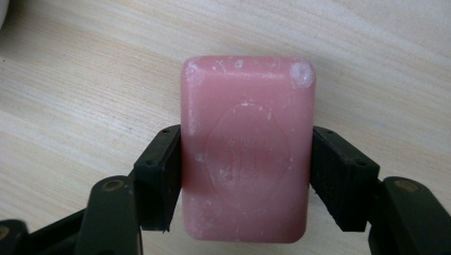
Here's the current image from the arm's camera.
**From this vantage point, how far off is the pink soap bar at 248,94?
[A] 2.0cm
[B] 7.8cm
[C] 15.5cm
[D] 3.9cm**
B

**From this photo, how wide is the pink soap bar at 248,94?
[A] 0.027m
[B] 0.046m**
B

